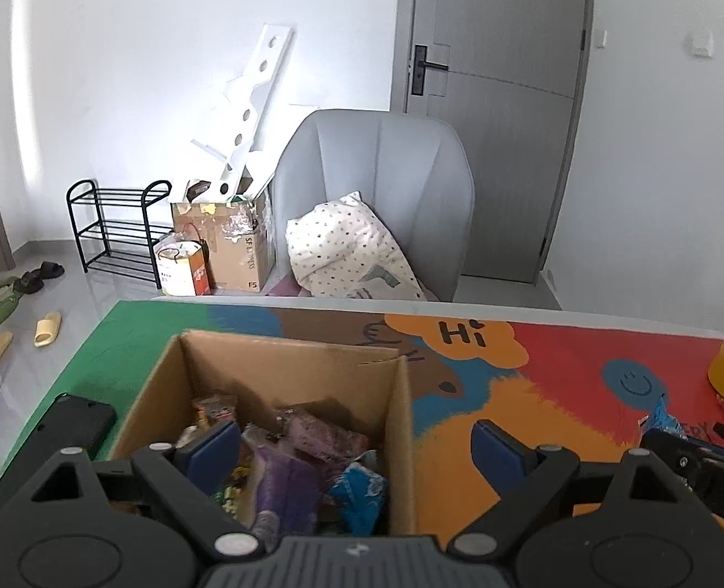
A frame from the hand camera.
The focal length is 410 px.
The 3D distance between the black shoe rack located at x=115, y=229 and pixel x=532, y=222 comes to 226 cm.
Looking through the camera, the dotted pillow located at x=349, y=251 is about 93 cm away.
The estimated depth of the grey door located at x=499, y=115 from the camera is 165 cm.
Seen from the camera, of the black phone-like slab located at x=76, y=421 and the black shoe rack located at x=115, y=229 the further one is the black shoe rack.
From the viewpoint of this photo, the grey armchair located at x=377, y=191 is 99 cm away.
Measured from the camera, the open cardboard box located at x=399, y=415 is 23 cm away.
